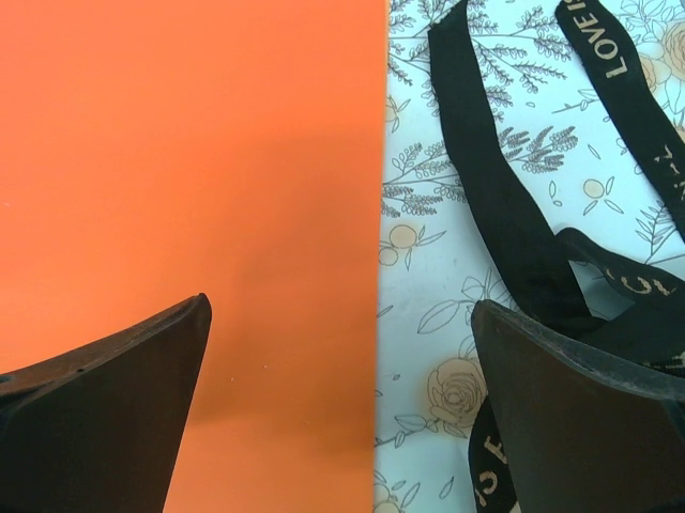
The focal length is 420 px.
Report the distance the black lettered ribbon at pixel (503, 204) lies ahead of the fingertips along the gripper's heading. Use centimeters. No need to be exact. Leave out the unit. 5
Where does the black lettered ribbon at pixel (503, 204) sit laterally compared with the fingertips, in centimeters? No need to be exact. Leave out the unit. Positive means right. 7
